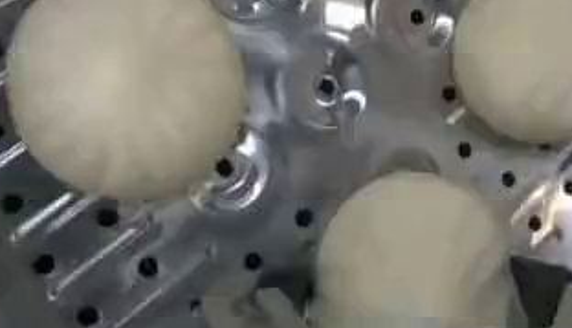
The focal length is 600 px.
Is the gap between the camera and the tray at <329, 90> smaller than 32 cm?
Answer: Yes.
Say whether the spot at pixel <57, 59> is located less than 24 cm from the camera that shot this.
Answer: Yes.
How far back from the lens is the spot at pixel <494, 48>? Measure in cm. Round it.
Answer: 22 cm.
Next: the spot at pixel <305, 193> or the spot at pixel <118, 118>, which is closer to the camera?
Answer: The spot at pixel <118, 118>.
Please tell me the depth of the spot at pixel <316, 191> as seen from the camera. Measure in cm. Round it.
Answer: 24 cm.
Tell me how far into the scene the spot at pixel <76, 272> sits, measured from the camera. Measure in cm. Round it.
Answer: 22 cm.
